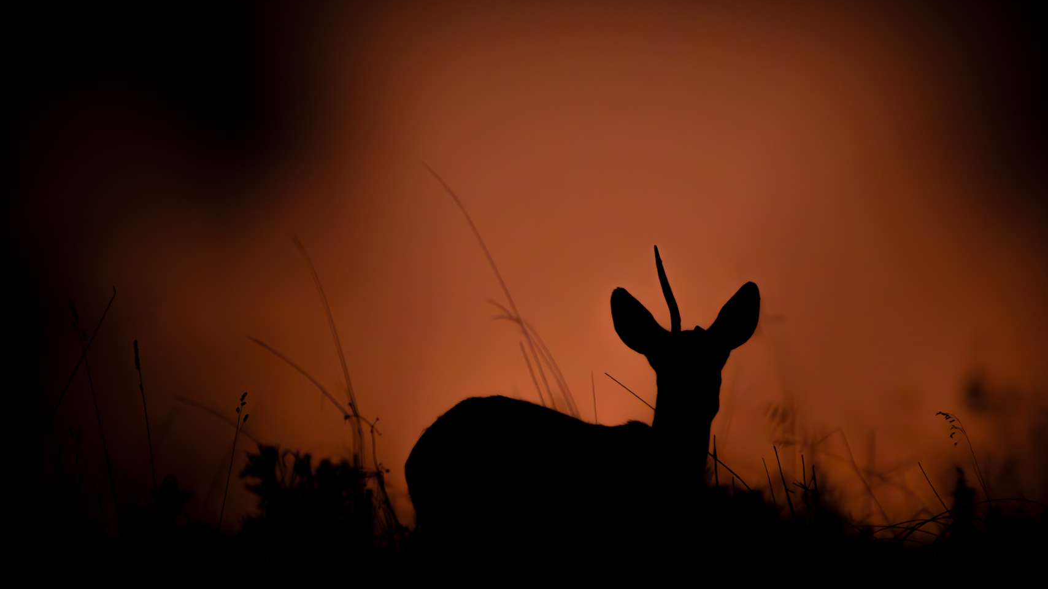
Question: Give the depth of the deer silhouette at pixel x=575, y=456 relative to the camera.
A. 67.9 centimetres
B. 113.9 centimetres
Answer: B

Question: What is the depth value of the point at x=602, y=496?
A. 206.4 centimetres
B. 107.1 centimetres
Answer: B

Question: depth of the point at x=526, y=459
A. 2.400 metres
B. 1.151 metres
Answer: B

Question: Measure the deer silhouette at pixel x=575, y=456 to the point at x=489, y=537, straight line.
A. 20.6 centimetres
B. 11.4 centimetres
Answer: A

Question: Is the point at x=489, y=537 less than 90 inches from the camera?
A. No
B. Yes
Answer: B

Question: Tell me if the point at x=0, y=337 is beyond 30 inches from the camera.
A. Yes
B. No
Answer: A

